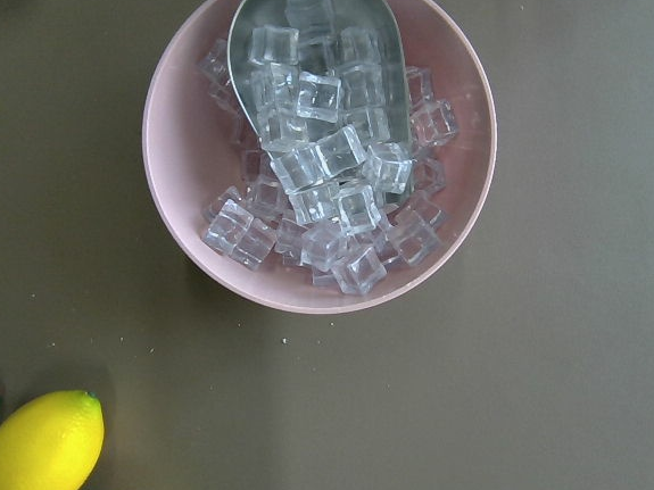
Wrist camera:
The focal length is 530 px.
Does the ice bowl at (463, 229) appear closer to the camera than pixel (528, 238) in this picture? Answer yes or no.

yes

I want to know how far pixel (174, 158) is from the camera.

Looks like 32.0 cm.

Checking: how far is pixel (496, 443) from my camera right now?

The camera is 38.7 cm from pixel (496, 443).

